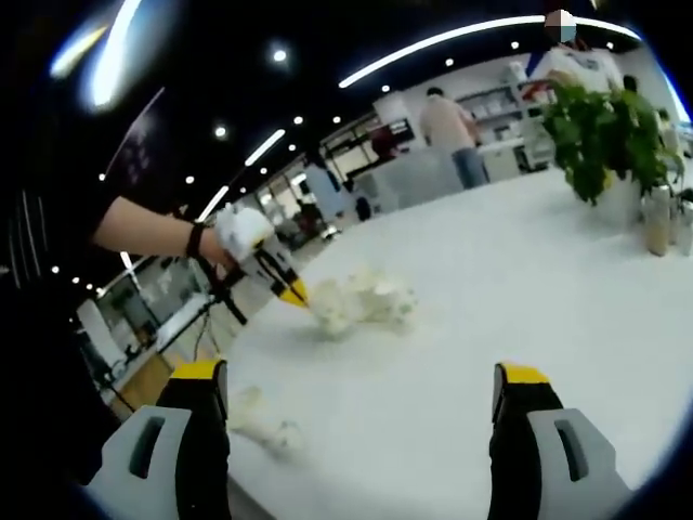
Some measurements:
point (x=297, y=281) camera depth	374 millimetres
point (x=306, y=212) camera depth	5108 millimetres
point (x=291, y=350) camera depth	457 millimetres
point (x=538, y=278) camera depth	295 millimetres
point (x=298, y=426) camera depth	263 millimetres
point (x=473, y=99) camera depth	3290 millimetres
